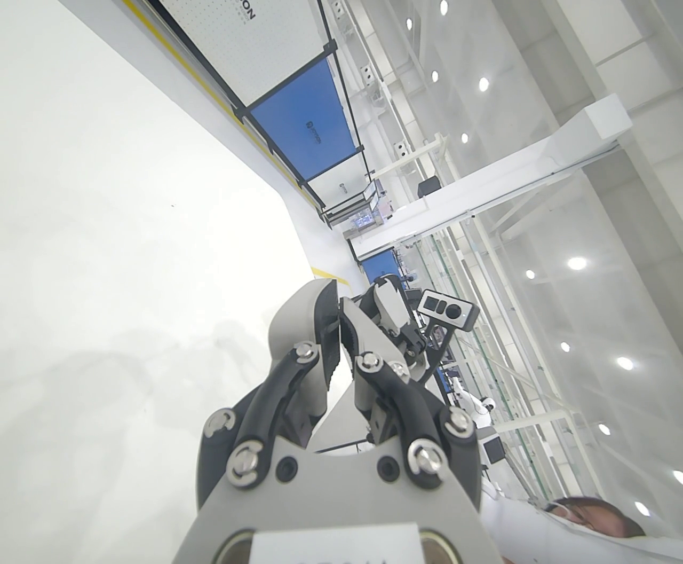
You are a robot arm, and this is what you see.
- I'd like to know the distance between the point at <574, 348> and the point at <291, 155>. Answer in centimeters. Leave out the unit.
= 451.2
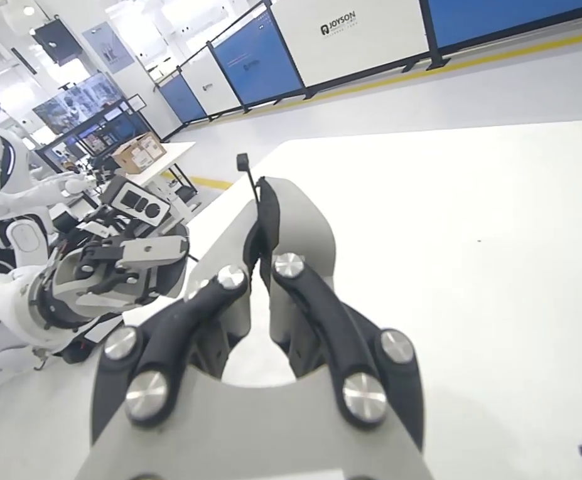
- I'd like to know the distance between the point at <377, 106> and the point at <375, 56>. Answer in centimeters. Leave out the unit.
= 66.2
